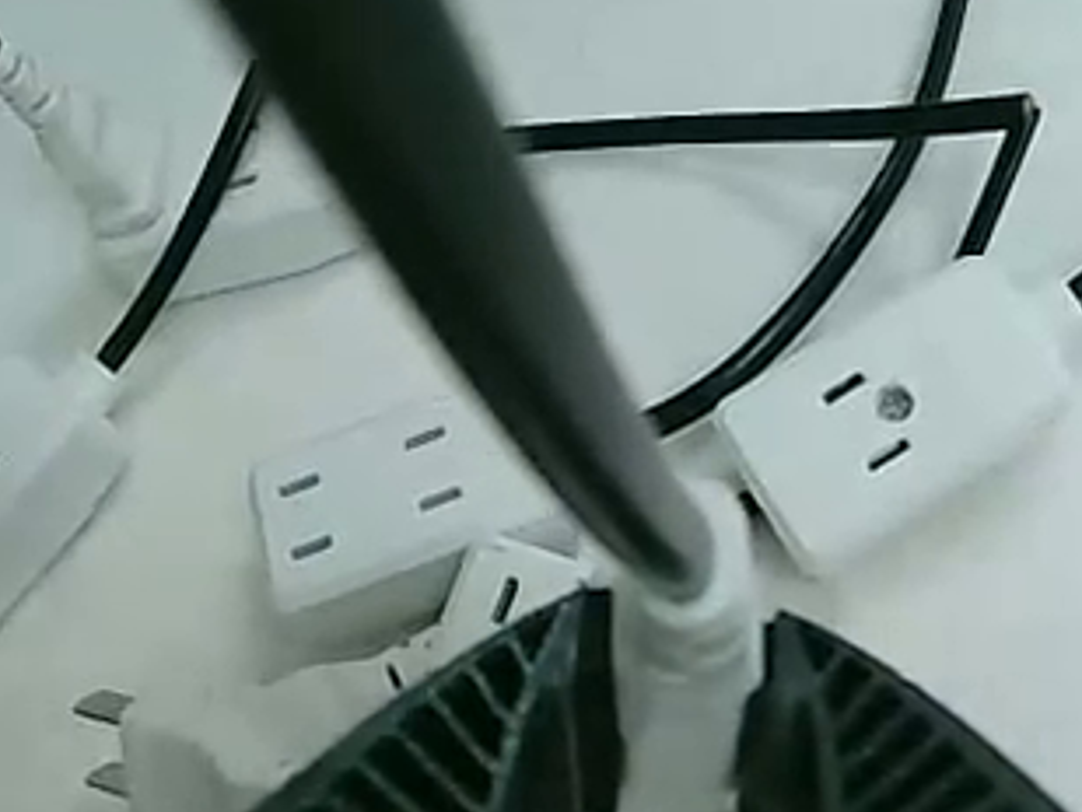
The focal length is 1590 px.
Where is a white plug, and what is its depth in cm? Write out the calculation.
Location: (894, 414)
Edge pixels: (856, 328), (963, 488)
Apparent size = √((963 - 856)² + (488 - 328)²) = 192 px
Actual size ≈ 2.9 cm
Depth = focal length · actual size / apparent size = 1590 · 2.9 / 192 = 24.0 cm
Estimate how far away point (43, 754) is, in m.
0.275
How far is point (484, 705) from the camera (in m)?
0.117
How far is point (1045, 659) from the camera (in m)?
0.233
